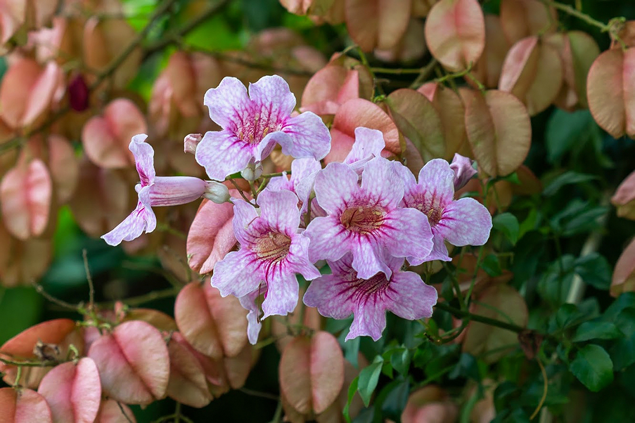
**Please estimate the real-world length of the flower cluster at x=316, y=212, taking its longest visible dimension. (Unit: centimetres) A rough figure will do.**
17 centimetres

**Please tell me the depth of the branching twig at x=89, y=282 as seen from the camera. (Unit: centimetres) A rough figure will do.**
60 centimetres

